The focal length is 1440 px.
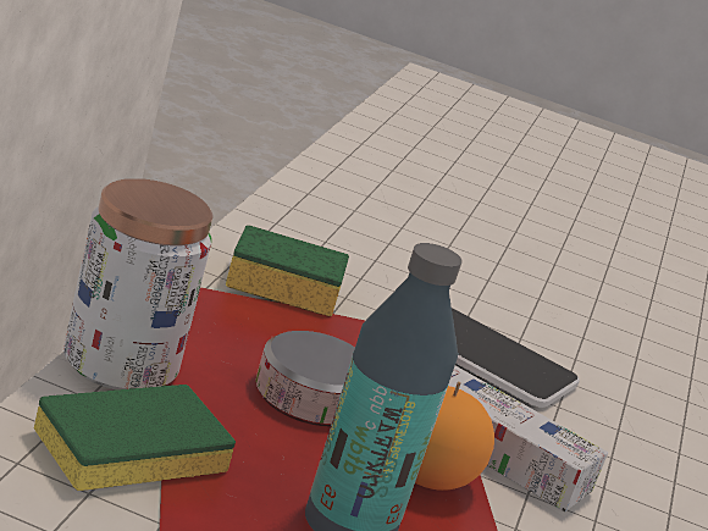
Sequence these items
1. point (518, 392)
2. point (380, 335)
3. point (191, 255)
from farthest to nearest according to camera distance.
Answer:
point (518, 392), point (191, 255), point (380, 335)

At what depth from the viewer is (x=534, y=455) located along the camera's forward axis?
3.358 feet

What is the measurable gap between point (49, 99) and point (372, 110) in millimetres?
393

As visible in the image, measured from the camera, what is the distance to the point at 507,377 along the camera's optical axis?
3.832 feet

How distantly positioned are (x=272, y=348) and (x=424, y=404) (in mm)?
205

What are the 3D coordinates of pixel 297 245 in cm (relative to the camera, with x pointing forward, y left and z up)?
(122.4, 4.8, 1.7)

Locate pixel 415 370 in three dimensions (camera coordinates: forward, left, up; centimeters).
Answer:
(85.4, -3.7, -6.2)

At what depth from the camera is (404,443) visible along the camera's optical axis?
87.7 cm

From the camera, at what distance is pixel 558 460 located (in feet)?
3.324

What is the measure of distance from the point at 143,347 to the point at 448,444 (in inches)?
8.61

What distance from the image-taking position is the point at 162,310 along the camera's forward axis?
3.204 feet

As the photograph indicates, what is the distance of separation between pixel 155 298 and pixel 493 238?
22.64 inches

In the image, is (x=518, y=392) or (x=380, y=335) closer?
(x=380, y=335)

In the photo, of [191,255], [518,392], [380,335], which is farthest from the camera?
[518,392]

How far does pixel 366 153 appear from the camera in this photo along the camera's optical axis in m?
1.604

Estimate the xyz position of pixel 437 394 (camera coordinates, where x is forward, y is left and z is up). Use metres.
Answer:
(0.872, -0.051, -0.078)

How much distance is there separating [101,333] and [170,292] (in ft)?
0.186

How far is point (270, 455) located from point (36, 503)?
179mm

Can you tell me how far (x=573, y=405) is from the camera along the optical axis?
3.867 feet

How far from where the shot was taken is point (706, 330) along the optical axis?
1.403 m

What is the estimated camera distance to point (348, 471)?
88.8 centimetres

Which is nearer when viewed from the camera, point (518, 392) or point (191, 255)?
point (191, 255)
